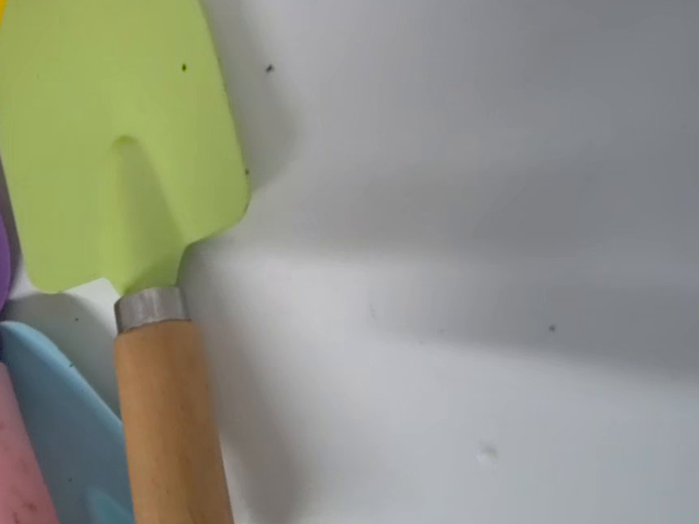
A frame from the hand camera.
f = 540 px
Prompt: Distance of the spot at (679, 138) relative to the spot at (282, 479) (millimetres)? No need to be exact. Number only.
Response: 112

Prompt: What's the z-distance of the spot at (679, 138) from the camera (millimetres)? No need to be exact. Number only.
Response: 130

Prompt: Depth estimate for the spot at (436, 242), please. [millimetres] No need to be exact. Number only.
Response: 137

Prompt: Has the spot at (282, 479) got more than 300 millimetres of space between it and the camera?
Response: No.

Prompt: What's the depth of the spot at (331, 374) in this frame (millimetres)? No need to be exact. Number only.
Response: 143

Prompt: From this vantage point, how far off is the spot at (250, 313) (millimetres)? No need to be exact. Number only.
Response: 144

